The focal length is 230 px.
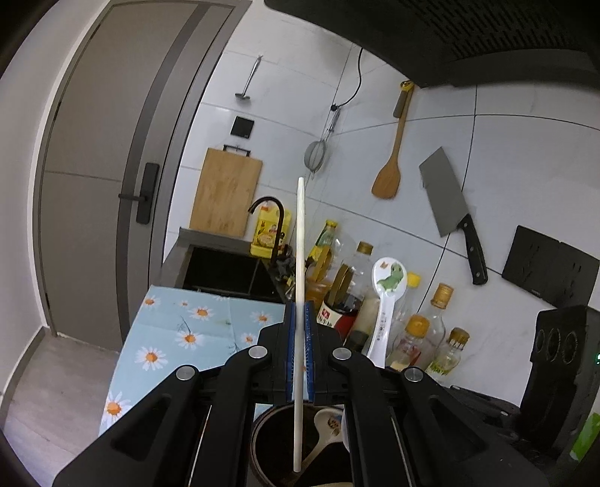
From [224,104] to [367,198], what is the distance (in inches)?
29.58

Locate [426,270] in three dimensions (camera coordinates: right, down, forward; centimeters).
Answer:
(25.3, 4.0, 42.1)

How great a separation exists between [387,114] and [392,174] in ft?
0.780

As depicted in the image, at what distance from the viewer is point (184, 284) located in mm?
609

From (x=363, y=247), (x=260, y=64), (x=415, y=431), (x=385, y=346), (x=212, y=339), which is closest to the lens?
(x=415, y=431)

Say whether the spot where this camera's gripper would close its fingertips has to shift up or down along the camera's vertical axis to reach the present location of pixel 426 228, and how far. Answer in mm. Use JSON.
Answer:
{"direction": "up", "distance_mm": 82}

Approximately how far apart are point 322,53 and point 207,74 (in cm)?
58.6

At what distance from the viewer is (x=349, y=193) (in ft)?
2.417

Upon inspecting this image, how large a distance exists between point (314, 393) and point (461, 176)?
472 millimetres

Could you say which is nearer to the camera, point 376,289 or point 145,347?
point 376,289

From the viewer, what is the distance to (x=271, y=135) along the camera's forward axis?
0.952 metres

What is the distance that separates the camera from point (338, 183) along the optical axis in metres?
0.818

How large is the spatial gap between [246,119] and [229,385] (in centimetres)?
106.0

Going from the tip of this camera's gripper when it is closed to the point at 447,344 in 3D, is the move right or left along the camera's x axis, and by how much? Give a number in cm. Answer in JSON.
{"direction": "right", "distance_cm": 23.2}

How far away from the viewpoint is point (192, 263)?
812mm

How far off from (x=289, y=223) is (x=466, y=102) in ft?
2.846

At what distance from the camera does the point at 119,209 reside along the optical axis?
2.721 feet

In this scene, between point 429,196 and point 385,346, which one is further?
point 429,196

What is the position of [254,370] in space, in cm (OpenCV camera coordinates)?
(-1.6, 4.2, 7.2)

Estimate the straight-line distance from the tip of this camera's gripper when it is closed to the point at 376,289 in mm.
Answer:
56

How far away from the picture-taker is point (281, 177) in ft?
3.403

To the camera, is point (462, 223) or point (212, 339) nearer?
point (462, 223)

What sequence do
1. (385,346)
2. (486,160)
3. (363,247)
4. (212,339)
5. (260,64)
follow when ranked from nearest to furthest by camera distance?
(385,346) < (486,160) < (212,339) < (363,247) < (260,64)

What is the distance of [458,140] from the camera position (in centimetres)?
36.5

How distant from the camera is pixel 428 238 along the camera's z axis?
0.430 metres

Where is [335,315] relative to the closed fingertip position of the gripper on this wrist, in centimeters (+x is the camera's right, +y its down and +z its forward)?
(7.9, 11.3, 38.2)

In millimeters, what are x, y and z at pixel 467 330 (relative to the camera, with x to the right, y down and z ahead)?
(286, 138, 305)
